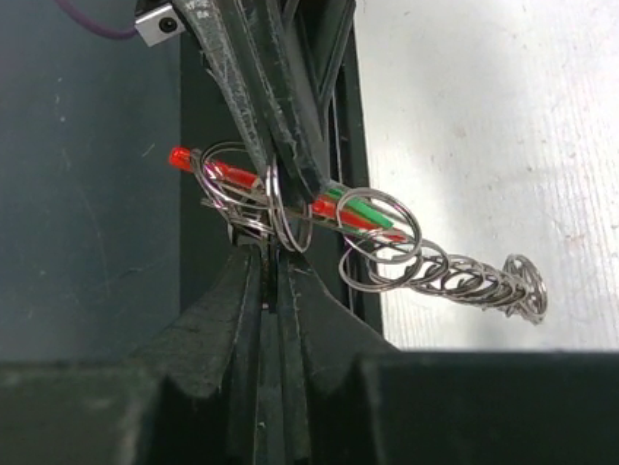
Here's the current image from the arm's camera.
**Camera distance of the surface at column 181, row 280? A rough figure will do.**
46 cm

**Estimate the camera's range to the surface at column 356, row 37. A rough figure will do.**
44 cm

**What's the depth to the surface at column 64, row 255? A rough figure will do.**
51 cm

